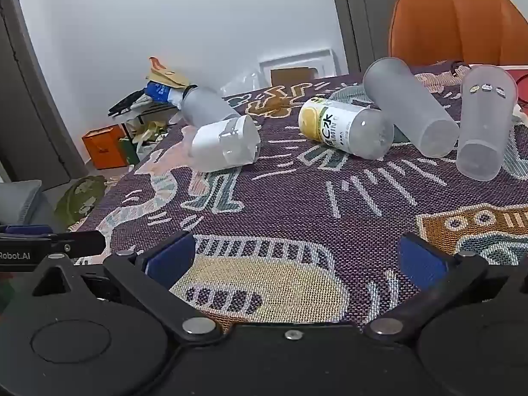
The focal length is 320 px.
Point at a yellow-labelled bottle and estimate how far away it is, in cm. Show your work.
Pixel: (344, 127)
Endpoints: (339, 149), (352, 104)
Apparent span = sqrt((352 - 339)**2 + (149 - 104)**2) = 47 px
Physical span ~ 5.9 cm
Distance from the camera = focal length * physical span / apparent span = 320 * 5.9 / 47 = 40.2 cm
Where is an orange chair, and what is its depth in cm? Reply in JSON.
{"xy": [462, 26], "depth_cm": 79.5}
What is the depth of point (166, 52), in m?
1.966
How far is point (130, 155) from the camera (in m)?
2.205
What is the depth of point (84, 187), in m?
2.246
